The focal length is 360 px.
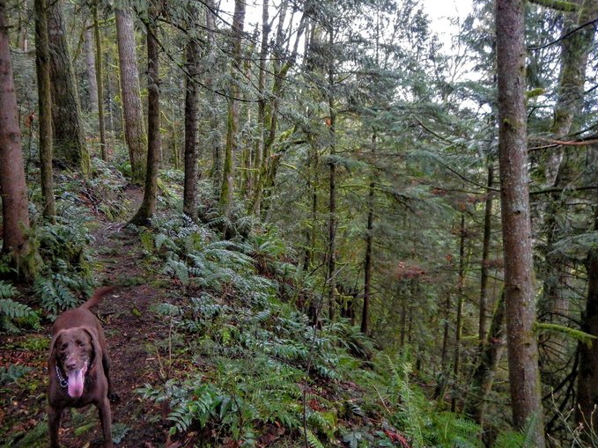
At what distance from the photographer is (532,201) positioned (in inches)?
227

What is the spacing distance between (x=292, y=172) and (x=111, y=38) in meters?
13.4

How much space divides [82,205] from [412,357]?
11.9 metres

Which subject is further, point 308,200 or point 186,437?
point 308,200

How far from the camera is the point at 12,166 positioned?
14.3ft

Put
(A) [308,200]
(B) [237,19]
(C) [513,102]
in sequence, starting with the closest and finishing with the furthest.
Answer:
(C) [513,102]
(B) [237,19]
(A) [308,200]

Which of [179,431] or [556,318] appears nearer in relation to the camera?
[179,431]

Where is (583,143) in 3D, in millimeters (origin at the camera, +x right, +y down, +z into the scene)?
(3104, -884, 4023)

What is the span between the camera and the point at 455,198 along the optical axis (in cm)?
982

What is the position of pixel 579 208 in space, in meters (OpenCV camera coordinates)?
(4.39, -0.26, 5.82)

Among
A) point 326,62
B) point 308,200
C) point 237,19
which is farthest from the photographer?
point 308,200

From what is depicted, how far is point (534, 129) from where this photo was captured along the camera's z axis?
7.44 meters

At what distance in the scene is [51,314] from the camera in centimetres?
448

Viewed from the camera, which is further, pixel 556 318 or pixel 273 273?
pixel 273 273

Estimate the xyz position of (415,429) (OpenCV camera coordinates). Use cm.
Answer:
(118, 210, 378)

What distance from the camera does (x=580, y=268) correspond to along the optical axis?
656 centimetres

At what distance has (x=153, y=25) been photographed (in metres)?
5.12

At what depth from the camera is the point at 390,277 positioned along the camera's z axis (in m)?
12.0

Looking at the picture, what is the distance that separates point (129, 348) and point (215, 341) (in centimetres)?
104

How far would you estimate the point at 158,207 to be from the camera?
9.41m

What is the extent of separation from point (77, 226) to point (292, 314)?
4.24m

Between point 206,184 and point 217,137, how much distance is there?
7.71 feet

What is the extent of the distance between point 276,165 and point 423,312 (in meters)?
8.63
